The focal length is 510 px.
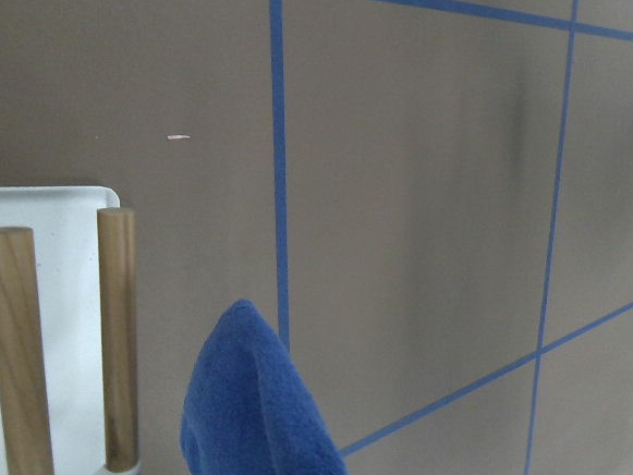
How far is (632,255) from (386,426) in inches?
21.13

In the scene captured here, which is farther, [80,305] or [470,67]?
[470,67]

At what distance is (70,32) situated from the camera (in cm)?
27.8

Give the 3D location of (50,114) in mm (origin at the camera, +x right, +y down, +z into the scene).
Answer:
(-148, -68, 279)

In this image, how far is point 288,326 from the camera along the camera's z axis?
409mm

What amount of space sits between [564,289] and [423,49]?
1.345 feet

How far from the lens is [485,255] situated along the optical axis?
21.92 inches

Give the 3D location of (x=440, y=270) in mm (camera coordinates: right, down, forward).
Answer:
(125, 34, 515)

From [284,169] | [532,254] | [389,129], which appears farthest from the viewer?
[532,254]

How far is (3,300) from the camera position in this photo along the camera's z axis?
0.165 m

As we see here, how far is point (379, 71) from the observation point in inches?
16.45

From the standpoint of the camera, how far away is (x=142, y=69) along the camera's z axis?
0.999 feet

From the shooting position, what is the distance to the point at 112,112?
0.299 m

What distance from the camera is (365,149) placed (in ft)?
1.390

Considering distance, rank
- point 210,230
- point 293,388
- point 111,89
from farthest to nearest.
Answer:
point 210,230 → point 111,89 → point 293,388

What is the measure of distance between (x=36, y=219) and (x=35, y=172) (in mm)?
26

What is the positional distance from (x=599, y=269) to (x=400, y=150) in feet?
1.495

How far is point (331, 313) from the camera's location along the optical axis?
0.434m

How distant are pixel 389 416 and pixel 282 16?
38.0cm

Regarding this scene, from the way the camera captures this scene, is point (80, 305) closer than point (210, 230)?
Yes

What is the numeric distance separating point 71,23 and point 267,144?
0.143 meters

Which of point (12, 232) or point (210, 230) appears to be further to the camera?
point (210, 230)

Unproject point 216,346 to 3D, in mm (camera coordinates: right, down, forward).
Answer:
(-47, 52, 238)
